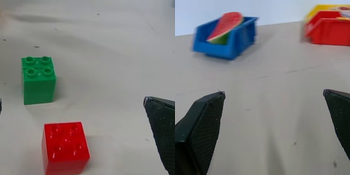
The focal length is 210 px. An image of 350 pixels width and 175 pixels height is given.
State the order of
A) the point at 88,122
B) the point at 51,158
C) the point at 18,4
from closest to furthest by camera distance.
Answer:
the point at 51,158
the point at 88,122
the point at 18,4

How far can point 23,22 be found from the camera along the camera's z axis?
0.278 meters

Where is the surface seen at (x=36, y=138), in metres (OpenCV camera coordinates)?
(-0.044, 0.044, 0.177)

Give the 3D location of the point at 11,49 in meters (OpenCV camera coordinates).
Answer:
(-0.091, -0.046, 0.239)

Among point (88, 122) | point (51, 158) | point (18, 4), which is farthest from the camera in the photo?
point (18, 4)

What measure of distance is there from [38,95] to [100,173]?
86 mm

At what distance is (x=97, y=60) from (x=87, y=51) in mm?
19

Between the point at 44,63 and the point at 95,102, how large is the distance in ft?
0.219

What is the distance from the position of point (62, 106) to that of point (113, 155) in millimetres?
65

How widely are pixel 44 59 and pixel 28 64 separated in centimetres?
1.8

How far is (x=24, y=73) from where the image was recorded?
180 millimetres

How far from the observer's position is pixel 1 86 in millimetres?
203

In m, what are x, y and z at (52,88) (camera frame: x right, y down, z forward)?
(-0.033, 0.001, 0.193)

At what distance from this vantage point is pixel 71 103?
211 millimetres

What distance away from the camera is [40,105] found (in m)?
0.201

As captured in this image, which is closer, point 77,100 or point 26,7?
point 77,100

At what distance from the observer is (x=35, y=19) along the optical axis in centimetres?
28.7

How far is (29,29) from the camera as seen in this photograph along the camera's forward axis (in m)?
0.272

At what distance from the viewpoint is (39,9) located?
0.306m

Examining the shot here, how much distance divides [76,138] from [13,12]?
221mm

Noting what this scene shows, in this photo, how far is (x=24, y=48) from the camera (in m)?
0.245

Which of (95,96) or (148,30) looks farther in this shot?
(148,30)

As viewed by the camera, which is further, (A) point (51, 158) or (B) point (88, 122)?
(B) point (88, 122)
